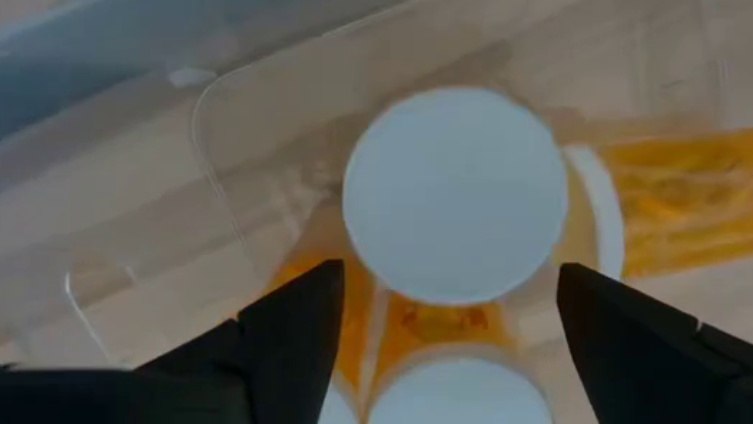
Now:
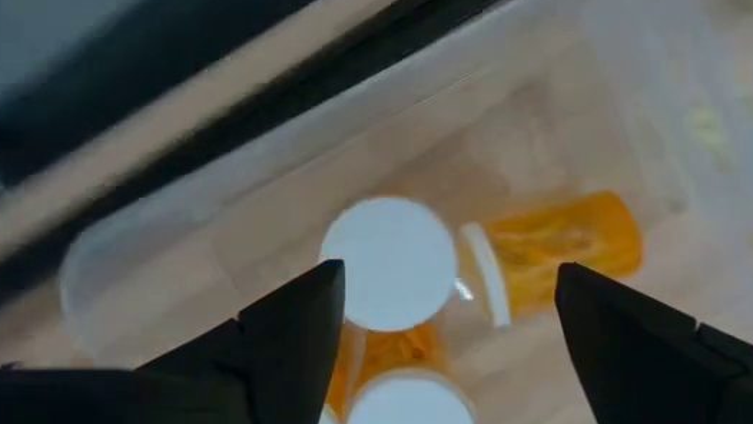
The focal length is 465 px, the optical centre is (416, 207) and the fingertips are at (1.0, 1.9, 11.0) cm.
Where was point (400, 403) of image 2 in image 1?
[444, 387]
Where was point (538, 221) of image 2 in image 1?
[660, 155]
